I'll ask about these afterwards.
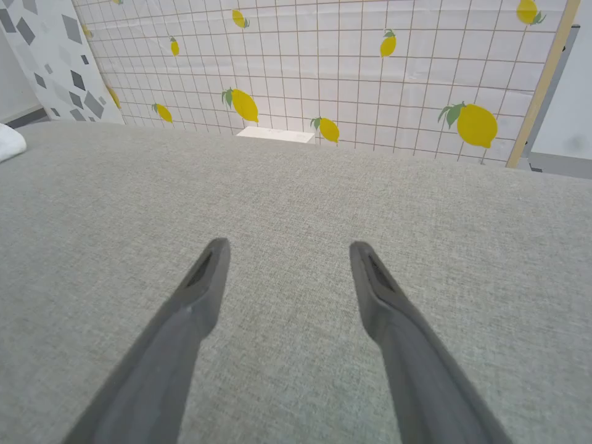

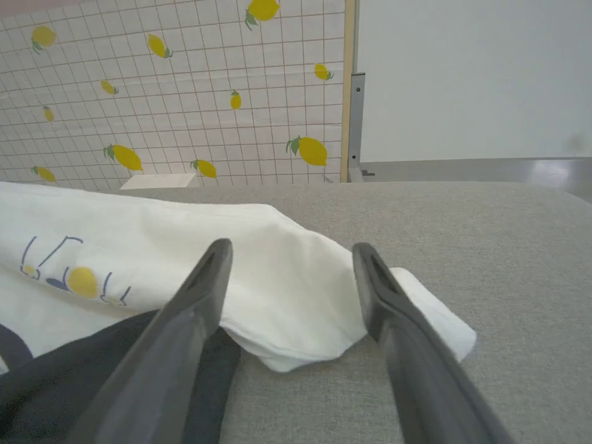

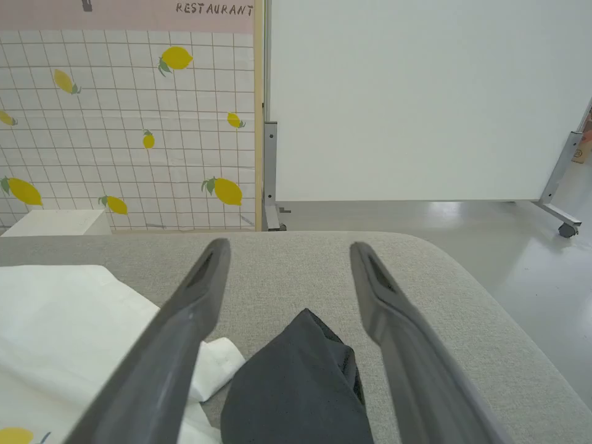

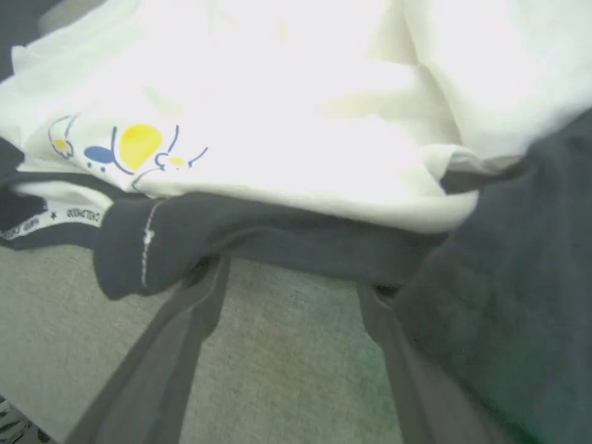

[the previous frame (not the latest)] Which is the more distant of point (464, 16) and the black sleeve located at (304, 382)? Point (464, 16)
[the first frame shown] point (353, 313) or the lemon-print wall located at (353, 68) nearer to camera Point (353, 313)
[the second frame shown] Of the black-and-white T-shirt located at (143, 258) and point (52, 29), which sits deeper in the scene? Point (52, 29)
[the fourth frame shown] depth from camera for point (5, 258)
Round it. About 17 centimeters
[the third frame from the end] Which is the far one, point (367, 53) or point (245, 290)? Point (367, 53)
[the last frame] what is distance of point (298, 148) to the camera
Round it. About 12 centimeters
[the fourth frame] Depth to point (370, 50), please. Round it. About 13 centimeters
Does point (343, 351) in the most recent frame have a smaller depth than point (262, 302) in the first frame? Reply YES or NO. YES
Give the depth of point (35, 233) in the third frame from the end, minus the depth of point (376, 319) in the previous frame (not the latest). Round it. 13 centimeters
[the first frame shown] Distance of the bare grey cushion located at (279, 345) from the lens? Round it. About 13 centimeters
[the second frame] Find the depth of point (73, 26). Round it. About 74 centimeters
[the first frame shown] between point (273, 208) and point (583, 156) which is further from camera Point (583, 156)
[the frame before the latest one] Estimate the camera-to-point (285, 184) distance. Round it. About 115 centimeters
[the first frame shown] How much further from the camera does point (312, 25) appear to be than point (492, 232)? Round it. About 50 centimeters
